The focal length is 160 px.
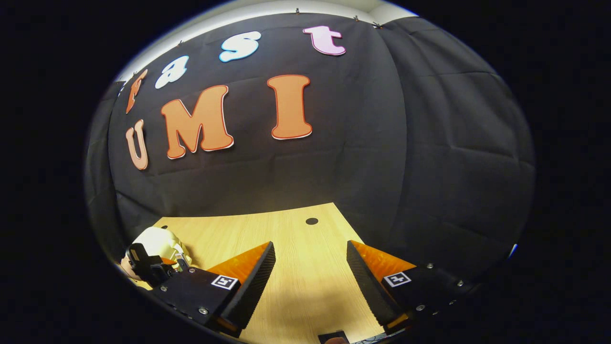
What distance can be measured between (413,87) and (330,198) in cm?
74.7

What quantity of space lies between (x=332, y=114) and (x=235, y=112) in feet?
1.333

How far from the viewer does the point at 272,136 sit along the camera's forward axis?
0.601 m

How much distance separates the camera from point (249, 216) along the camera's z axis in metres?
0.715

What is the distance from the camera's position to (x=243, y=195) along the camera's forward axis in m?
0.690

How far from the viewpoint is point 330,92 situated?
56.1cm

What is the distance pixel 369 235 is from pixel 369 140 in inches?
24.83

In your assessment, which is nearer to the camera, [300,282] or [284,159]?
[300,282]

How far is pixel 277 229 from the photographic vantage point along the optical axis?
60.1cm

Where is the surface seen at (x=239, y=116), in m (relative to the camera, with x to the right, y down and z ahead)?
(-0.265, -0.272, 0.532)

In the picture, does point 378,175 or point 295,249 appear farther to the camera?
point 378,175

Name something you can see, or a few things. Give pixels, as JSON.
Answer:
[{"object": "suitcase", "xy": [155, 241]}]

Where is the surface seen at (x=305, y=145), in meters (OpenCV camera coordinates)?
(0.000, -0.148, 0.647)

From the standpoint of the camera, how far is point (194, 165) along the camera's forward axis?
569 mm

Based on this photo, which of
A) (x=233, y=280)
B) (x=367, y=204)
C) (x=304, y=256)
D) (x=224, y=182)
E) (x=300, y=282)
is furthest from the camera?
(x=367, y=204)

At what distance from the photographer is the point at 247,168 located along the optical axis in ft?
2.088

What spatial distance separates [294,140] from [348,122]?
26.4 centimetres

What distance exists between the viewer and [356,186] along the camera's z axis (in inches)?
29.78
